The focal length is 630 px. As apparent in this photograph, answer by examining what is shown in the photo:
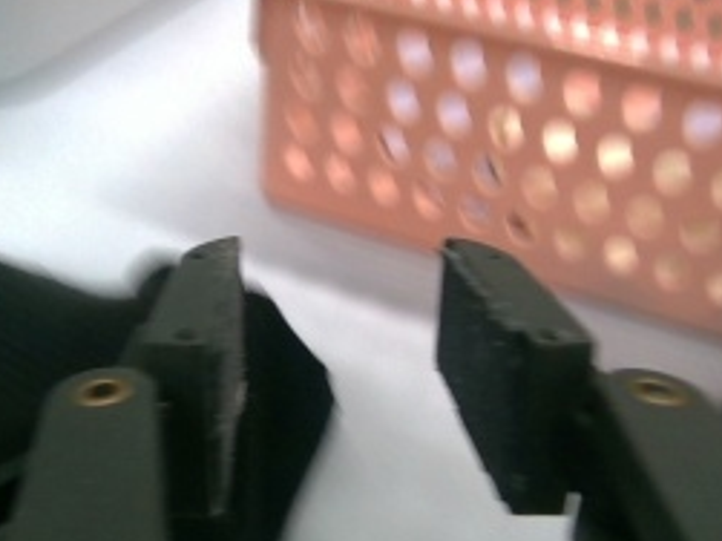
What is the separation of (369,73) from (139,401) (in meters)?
0.14

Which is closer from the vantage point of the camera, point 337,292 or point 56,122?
point 337,292

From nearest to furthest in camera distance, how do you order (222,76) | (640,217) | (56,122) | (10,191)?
(640,217) → (10,191) → (56,122) → (222,76)

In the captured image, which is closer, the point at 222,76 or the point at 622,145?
the point at 622,145

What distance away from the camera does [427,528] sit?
5.79 inches

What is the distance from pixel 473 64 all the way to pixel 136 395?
0.14m

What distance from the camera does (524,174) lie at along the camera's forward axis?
188 millimetres

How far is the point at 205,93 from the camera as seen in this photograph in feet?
0.91

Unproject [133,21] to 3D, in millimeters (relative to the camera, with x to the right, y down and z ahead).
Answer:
(-118, -129, 310)

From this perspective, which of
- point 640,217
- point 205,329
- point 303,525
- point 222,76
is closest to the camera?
point 205,329

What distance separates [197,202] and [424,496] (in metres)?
0.13

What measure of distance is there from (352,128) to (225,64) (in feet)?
0.45

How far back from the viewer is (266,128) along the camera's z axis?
0.20 m

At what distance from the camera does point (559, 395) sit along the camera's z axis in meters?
0.07

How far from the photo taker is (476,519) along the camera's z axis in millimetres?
151

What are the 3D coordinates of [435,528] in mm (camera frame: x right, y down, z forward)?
(17, 59, 147)

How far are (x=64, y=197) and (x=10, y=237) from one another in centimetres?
2.6

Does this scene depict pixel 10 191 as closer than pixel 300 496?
No

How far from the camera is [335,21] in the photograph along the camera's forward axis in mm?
171

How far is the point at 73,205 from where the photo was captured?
20.8 cm

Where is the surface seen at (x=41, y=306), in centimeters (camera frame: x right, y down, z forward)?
(-9.1, 1.0, 16.9)

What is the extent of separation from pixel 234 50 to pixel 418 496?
247 mm

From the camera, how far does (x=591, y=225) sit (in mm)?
193
